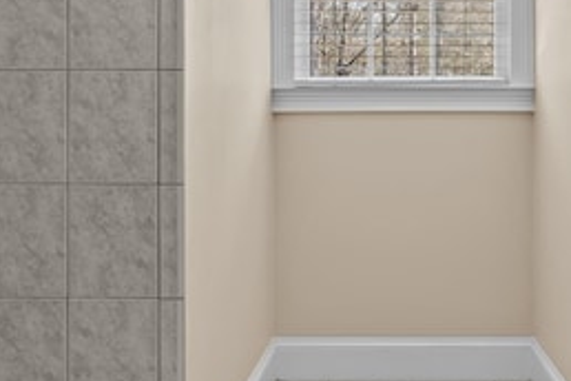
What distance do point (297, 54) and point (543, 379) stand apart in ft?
4.89

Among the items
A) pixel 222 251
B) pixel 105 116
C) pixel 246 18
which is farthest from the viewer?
pixel 246 18

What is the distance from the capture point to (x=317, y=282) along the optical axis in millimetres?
3226

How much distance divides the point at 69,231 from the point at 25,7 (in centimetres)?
49

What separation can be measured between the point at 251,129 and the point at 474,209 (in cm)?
94

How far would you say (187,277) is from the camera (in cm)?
191

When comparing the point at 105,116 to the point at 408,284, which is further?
the point at 408,284

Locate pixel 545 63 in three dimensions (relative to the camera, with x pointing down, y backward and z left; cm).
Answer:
(-44, -290, -91)

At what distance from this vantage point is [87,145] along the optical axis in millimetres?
1896

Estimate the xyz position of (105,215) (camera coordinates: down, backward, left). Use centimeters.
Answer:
(5, -190, 38)

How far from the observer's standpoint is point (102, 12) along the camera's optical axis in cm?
187

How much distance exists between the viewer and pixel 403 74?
10.7ft

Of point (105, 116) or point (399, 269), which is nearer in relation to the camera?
point (105, 116)

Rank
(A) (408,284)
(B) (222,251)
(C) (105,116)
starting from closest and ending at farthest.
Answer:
(C) (105,116), (B) (222,251), (A) (408,284)

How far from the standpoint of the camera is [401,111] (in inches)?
125

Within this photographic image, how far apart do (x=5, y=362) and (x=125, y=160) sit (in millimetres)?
506

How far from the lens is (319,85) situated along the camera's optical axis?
10.7 ft

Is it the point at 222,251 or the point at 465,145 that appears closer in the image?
the point at 222,251

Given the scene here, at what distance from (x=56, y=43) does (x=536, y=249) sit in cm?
190

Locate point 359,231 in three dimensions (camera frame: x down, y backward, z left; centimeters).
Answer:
(15, -320, -28)

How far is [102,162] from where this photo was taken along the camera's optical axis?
1.89 metres

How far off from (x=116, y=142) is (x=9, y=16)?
351 millimetres

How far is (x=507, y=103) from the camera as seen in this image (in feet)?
10.2
